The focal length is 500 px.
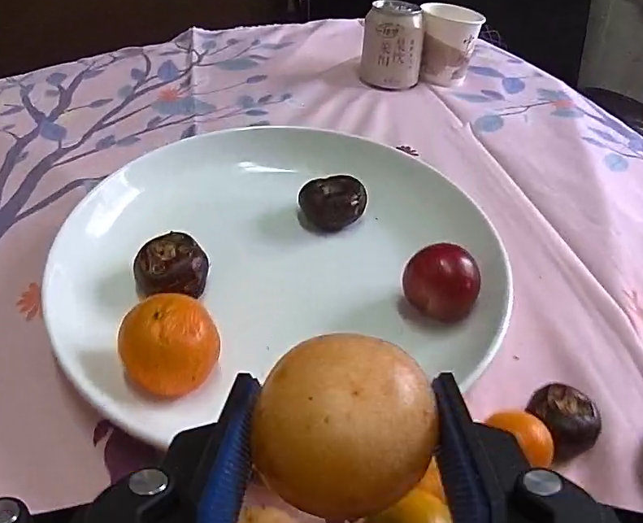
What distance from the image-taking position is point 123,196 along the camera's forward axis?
12.10 inches

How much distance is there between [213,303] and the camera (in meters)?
0.274

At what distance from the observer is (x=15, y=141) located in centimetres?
41.0

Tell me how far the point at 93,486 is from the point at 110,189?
0.186m

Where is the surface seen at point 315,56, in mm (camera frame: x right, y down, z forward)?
(-9, -249, 573)

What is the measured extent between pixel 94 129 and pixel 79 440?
0.325 m

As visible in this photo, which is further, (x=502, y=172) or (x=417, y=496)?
(x=502, y=172)

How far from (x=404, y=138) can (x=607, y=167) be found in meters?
0.193

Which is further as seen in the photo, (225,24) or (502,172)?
(225,24)

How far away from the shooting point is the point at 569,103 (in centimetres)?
49.3

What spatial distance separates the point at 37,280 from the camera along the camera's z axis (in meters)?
0.285

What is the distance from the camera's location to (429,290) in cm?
25.1

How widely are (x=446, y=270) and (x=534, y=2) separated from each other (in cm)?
142.0

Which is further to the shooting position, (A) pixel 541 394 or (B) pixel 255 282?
(B) pixel 255 282

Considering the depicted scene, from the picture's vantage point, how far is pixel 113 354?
0.240 meters

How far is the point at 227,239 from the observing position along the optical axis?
313mm

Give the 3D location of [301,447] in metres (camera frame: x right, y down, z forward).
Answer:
(-0.004, 0.037, 0.095)
